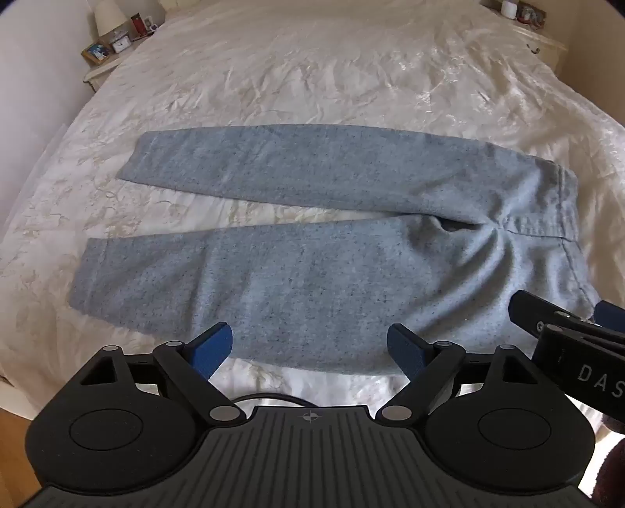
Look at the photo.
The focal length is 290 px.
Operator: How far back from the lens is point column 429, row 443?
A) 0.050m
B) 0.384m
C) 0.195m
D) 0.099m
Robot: A) 0.050m
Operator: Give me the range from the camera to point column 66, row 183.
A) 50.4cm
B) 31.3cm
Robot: A) 50.4cm
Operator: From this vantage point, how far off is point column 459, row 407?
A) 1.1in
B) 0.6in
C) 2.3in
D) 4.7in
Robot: C) 2.3in
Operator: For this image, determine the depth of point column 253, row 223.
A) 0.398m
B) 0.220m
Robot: A) 0.398m
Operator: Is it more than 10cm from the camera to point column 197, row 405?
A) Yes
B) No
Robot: B) No
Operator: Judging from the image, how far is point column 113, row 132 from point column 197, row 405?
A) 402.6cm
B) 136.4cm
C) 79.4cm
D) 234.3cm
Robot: C) 79.4cm
